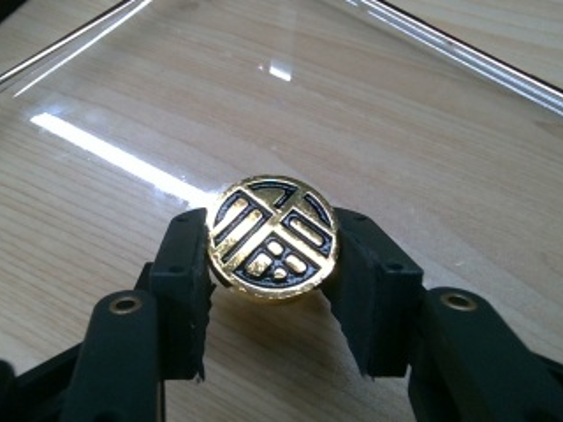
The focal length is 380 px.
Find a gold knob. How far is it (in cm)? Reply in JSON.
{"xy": [273, 247], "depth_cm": 7.7}
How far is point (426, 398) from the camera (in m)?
0.064
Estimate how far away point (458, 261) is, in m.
0.121
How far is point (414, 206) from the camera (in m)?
0.130
